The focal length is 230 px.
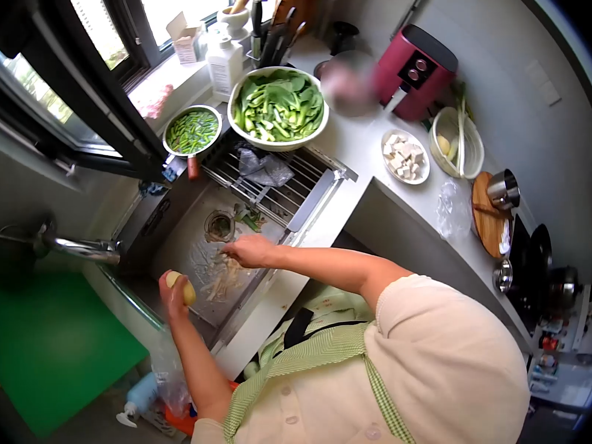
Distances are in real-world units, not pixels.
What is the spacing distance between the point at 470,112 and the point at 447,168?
324 millimetres

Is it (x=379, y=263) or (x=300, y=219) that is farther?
(x=300, y=219)

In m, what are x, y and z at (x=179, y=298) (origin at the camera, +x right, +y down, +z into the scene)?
(-0.248, 0.162, 0.419)

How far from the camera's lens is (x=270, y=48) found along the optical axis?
0.529 m

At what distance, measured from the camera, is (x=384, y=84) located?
60.4cm

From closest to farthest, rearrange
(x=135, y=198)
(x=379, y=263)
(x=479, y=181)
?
(x=379, y=263)
(x=135, y=198)
(x=479, y=181)

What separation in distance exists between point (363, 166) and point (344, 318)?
429mm

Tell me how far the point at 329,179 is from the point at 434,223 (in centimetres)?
38.0

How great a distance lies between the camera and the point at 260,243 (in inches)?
17.71

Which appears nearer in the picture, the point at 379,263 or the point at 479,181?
the point at 379,263

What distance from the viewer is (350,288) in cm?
34.6

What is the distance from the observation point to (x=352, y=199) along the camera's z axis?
625mm

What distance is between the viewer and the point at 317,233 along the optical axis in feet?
1.948

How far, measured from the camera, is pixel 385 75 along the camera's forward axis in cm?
57.9

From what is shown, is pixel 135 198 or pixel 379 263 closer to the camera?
pixel 379 263

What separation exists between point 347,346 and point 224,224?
64.8cm

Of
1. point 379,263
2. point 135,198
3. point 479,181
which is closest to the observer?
point 379,263

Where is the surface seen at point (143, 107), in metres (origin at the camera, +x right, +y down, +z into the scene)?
(-0.383, -0.296, 0.425)

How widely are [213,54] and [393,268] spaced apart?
605 millimetres

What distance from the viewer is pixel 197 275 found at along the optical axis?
693 millimetres

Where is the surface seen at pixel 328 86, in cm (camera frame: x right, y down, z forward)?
(11.2, -46.1, 66.9)

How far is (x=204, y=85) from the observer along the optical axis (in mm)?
530

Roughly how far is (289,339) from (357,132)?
23.82 inches
